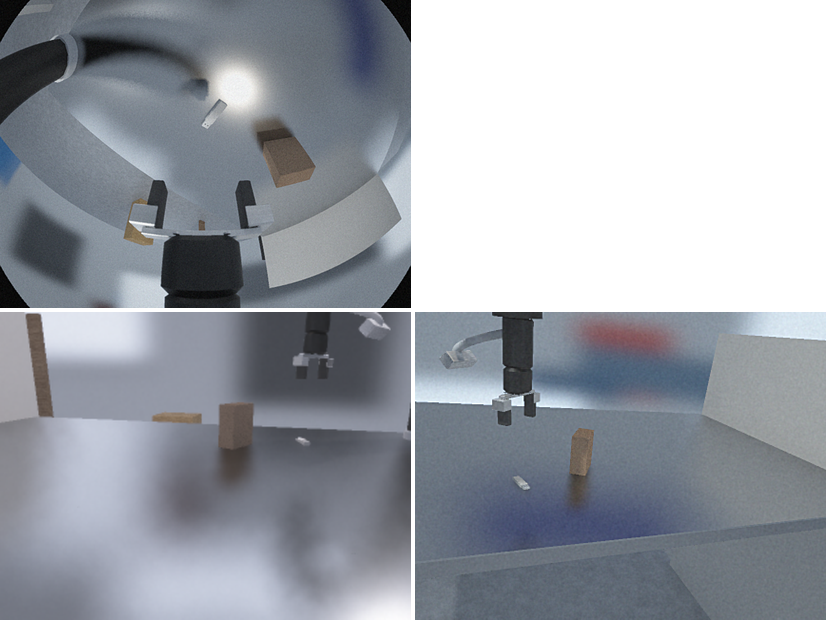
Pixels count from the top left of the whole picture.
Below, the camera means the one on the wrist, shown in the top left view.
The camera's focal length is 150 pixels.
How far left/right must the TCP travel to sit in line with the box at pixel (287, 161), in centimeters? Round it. Right 15 centimeters
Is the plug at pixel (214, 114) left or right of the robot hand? Right
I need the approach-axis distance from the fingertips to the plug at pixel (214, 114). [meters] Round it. 0.13 meters
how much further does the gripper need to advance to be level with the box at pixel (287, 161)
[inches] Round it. 3 inches
